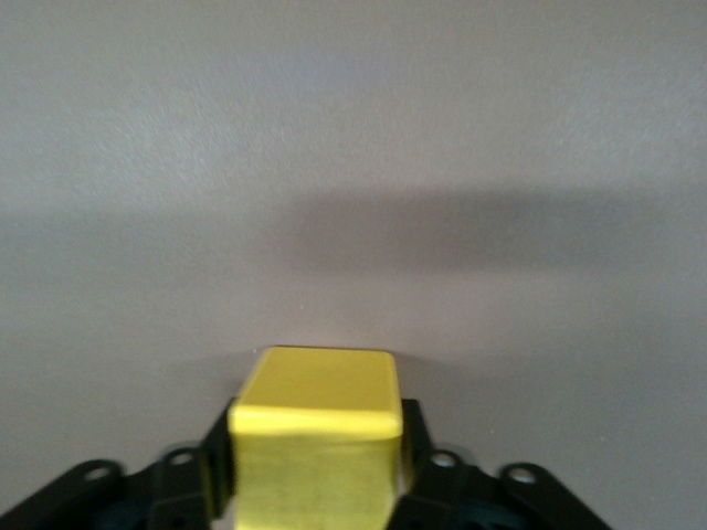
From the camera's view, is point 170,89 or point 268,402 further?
point 170,89

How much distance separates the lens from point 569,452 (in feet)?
0.57

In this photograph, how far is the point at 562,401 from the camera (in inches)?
6.69

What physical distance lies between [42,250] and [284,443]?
123mm

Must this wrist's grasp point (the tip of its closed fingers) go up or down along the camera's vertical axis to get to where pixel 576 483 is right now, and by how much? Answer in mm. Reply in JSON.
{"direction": "down", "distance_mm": 31}

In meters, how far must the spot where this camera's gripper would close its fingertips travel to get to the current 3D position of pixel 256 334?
0.04

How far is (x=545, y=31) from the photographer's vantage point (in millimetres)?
145

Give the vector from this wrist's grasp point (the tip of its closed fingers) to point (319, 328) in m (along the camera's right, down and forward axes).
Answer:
(-0.003, -0.036, 0.004)

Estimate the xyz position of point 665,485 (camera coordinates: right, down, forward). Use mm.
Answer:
(128, 91, 175)

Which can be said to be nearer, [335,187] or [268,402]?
[268,402]

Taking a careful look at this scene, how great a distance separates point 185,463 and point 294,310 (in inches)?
2.66

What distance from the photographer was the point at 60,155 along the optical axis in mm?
158

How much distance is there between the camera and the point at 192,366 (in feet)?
0.56

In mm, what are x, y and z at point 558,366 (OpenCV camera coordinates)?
(79, 39, 167)

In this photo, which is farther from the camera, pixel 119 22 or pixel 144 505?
pixel 119 22

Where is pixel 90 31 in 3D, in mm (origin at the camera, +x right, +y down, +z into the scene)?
(-94, -83, 149)

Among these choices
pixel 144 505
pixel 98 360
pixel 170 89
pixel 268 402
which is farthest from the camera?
pixel 98 360

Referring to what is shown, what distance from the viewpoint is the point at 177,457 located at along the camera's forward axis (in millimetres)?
115

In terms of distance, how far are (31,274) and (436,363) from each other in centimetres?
16.4

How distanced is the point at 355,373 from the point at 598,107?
126mm

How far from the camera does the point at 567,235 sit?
0.517 feet

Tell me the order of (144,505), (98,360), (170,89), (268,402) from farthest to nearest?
(98,360) → (170,89) → (268,402) → (144,505)

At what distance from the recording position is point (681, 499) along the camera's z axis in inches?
6.95

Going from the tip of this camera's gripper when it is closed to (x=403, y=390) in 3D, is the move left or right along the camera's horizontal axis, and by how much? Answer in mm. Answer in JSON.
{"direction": "right", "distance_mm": 30}

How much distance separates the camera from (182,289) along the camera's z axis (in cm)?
16.6

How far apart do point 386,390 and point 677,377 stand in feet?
0.39
